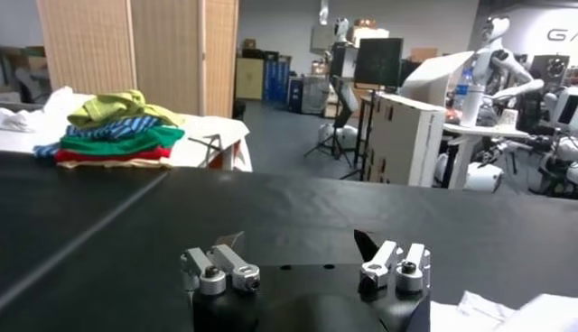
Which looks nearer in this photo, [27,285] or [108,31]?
[27,285]

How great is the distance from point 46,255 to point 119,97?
0.435 meters

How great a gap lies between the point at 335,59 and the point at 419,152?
6.765ft

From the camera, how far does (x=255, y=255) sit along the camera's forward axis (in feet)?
1.229

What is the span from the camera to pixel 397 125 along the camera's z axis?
1.497 meters

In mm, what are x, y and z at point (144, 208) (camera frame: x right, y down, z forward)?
(-230, 66, 467)

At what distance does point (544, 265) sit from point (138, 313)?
0.498 metres

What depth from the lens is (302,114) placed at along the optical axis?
6343mm

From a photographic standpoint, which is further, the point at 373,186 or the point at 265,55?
the point at 265,55

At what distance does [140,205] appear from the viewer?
47.5 cm

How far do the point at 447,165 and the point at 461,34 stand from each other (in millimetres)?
5653

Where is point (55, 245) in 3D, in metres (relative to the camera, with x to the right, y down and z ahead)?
(-0.291, 0.098, 0.365)

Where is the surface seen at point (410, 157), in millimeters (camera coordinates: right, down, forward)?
(547, -42, 1338)

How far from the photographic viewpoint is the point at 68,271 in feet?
1.069

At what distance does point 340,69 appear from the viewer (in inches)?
118.24

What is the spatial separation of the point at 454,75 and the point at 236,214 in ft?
7.839

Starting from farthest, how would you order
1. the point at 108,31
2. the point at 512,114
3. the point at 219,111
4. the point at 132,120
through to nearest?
the point at 219,111 → the point at 108,31 → the point at 512,114 → the point at 132,120

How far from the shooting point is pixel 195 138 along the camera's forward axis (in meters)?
0.880

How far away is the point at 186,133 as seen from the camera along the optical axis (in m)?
0.929

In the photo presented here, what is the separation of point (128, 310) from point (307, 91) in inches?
251.59

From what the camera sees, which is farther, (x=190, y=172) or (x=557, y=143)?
(x=557, y=143)

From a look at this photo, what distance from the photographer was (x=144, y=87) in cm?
209.6

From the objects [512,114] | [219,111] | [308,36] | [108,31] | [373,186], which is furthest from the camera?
[308,36]
